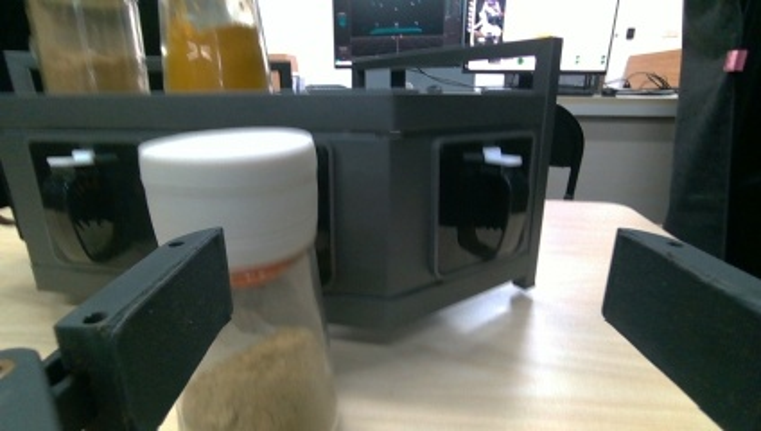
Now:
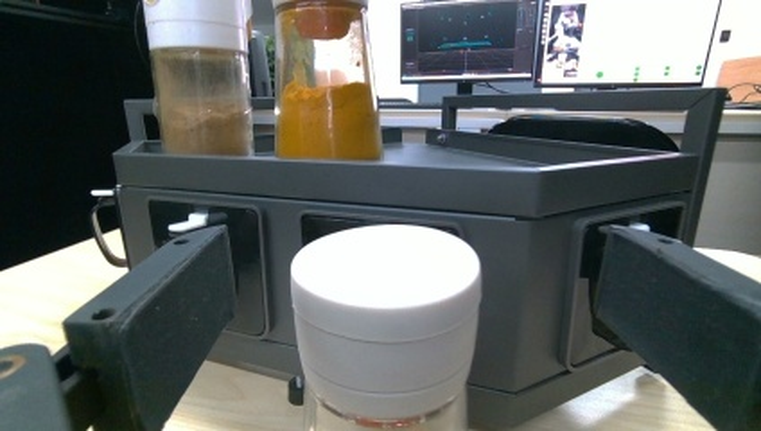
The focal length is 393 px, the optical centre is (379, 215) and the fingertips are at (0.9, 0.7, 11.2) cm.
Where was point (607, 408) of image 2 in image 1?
[483, 319]
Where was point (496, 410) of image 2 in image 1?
[374, 315]
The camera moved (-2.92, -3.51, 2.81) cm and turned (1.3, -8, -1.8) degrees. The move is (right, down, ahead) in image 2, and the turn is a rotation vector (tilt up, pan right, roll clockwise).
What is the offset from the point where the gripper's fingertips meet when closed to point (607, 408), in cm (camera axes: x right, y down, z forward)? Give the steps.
In image 1: (483, 319)
Lens distortion: small
Corrected for the turn = (483, 319) rotated by (-1.3, 8, 1.8) degrees = (542, 338)
Parallax in y = 338 - 408 = -70 px
Pixels from centre = 338 - 215 = 123 px
Depth = (focal length * move down - pixels from centre * move ahead) / parallax = (393 * (-3.51) - 123 * 2.81) / (-70) = (-1379.43 - 345.63) / (-70) = -1725.06 / (-70) = 24.6 cm
Right of the camera ≈ 14.4 cm
Down from the camera ≈ 12.3 cm
Offset = (right, down, depth) - fingertips = (14.4, 12.3, 24.6) - (0.9, 0.7, 11.2) = (13.5, 11.6, 13.4) cm
Between the fingers? no
